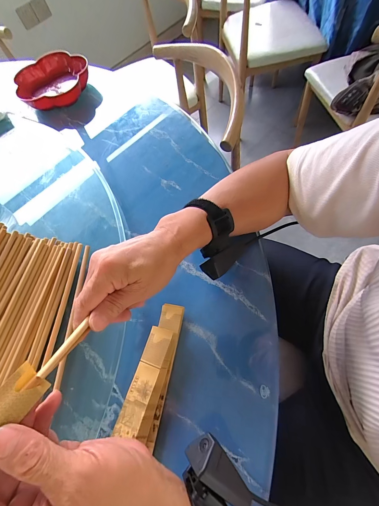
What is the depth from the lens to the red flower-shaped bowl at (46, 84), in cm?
60.0
